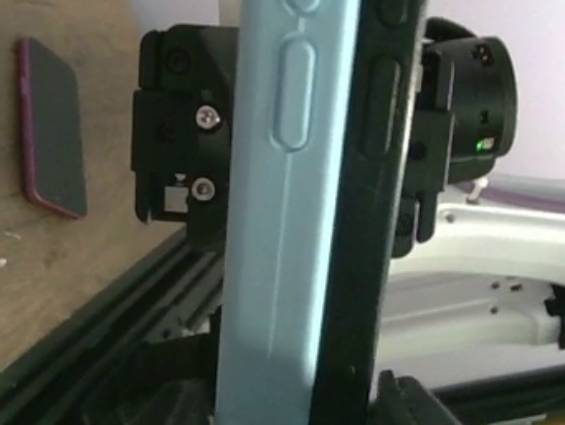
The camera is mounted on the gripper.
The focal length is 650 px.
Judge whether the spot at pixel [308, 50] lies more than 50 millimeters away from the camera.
yep
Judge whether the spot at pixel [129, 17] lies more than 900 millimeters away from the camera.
nope
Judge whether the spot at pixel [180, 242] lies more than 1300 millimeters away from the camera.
nope
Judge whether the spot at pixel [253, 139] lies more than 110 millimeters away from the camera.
nope
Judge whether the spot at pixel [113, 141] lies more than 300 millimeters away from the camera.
yep
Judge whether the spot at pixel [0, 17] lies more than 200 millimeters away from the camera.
yep
